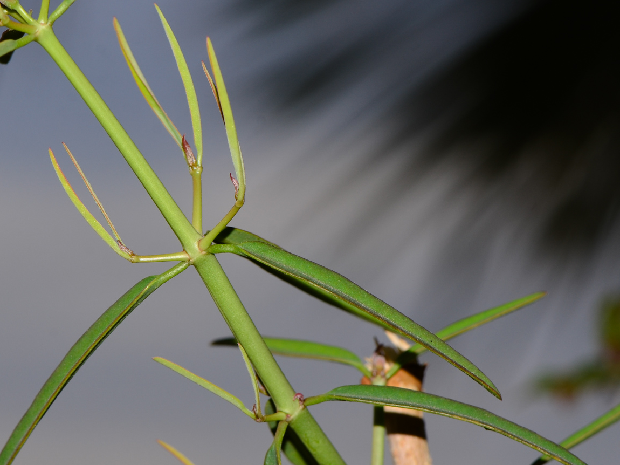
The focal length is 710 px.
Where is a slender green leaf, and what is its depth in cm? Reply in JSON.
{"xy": [455, 414], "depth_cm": 11.7}
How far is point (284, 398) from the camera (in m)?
0.13
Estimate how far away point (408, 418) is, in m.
0.17
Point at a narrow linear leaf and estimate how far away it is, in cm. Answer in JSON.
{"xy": [353, 301], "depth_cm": 11.1}
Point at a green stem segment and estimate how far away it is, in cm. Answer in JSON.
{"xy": [284, 392], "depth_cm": 12.6}
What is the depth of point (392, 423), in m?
0.17
